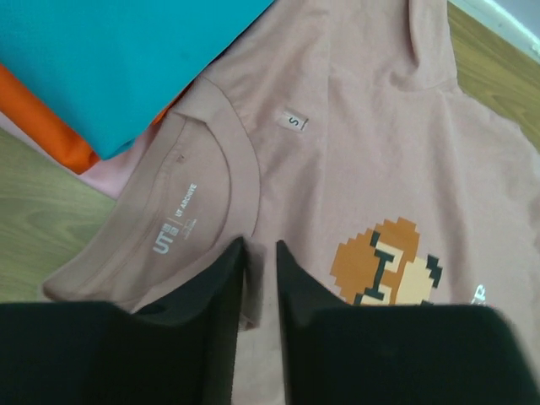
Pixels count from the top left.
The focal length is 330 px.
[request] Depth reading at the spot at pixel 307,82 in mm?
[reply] The spot at pixel 307,82 lies at roughly 264 mm from the camera.
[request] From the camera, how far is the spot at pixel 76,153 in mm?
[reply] The spot at pixel 76,153 has a depth from the camera of 169 mm.
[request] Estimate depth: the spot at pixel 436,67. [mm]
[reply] The spot at pixel 436,67 appears at a camera distance of 312 mm.
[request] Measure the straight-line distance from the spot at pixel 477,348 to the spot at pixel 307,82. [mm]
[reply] The 3D distance between the spot at pixel 477,348 and the spot at pixel 307,82 comes to 259 mm.
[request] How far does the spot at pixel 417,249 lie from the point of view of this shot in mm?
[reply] The distance from the camera to the spot at pixel 417,249 comes out to 301 mm.
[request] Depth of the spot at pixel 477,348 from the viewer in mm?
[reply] The camera is separated from the spot at pixel 477,348 by 31 mm.
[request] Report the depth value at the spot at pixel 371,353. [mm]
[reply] Looking through the camera, the spot at pixel 371,353 is about 31 mm away.
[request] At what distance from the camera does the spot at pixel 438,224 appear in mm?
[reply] The depth of the spot at pixel 438,224 is 310 mm.
